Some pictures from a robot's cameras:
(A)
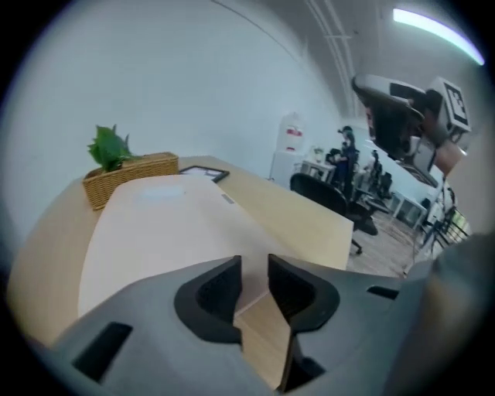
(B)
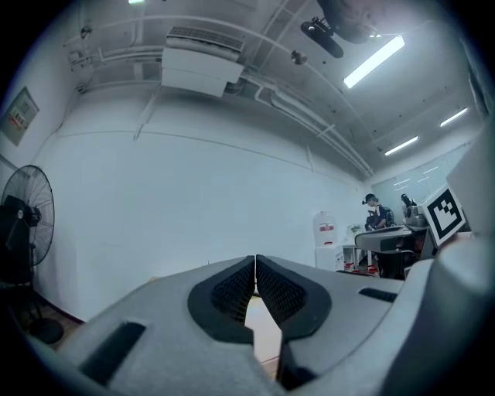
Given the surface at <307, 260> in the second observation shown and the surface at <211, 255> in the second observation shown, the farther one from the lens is the surface at <307, 260> in the second observation shown.
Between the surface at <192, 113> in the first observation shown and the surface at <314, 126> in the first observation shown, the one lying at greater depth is the surface at <314, 126> in the first observation shown.
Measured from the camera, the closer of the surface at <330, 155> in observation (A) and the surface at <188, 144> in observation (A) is the surface at <188, 144> in observation (A).
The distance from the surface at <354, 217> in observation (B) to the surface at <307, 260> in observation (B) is 2166 mm.
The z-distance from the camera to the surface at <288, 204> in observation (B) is 1486 mm.
